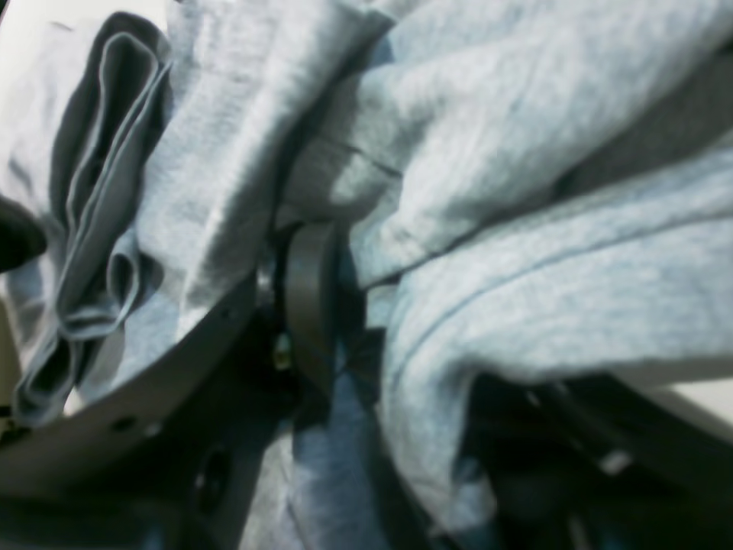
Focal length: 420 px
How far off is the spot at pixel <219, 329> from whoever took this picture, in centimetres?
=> 7.9
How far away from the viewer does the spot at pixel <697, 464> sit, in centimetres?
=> 4.5
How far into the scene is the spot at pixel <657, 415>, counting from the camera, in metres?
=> 0.054
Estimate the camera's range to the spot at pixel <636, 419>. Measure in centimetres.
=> 5.4
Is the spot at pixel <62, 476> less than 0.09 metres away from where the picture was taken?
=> yes
